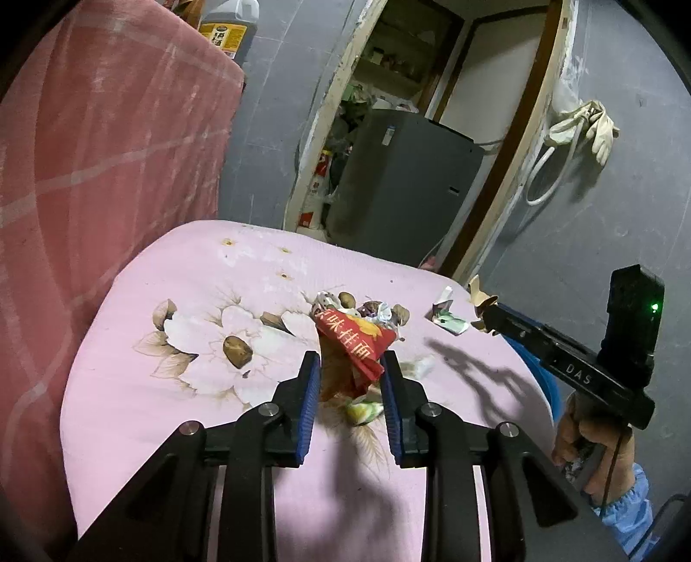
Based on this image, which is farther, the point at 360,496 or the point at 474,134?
the point at 474,134

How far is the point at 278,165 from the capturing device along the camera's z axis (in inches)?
24.62

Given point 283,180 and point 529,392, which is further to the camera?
point 283,180

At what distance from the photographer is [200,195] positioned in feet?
1.376

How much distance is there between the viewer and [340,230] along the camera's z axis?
55.37 inches

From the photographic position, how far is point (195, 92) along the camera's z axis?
0.222 metres

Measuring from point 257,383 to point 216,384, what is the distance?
2.6cm

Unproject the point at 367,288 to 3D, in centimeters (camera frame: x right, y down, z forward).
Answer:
(2.3, -0.3, 30.7)

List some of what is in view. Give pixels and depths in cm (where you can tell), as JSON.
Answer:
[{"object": "blue sleeve", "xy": [626, 515]}, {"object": "crinkly red wrapper", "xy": [355, 342], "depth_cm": 10.4}]

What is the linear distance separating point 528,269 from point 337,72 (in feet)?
3.002

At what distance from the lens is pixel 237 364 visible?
0.155m

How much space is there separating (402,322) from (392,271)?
0.395ft

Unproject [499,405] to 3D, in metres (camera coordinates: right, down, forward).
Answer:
(0.145, 0.108, 0.204)

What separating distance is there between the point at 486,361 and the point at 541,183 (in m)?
0.910

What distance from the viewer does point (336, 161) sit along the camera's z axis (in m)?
1.538

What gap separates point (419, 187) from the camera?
44.07 inches

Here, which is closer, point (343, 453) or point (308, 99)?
point (343, 453)

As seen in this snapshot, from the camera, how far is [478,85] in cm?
112.0
